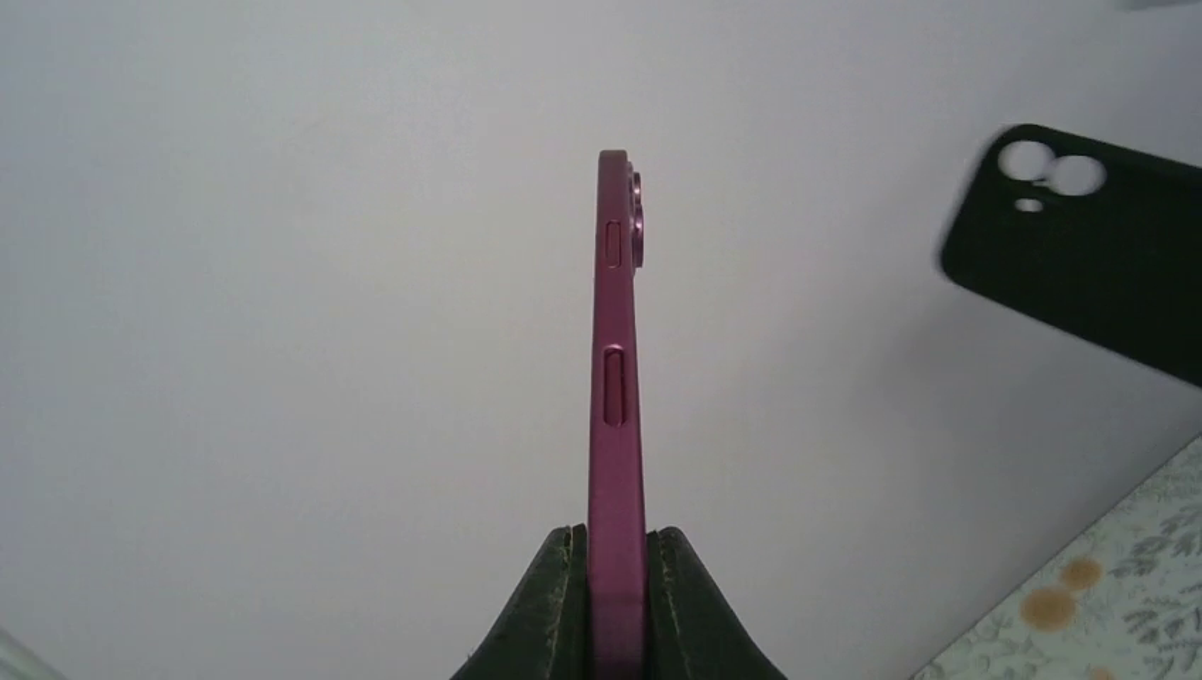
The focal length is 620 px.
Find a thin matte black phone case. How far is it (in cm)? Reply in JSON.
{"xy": [1087, 262], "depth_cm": 24.8}
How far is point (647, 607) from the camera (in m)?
0.072
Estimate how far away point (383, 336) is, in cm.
47.6
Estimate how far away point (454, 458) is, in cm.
49.4
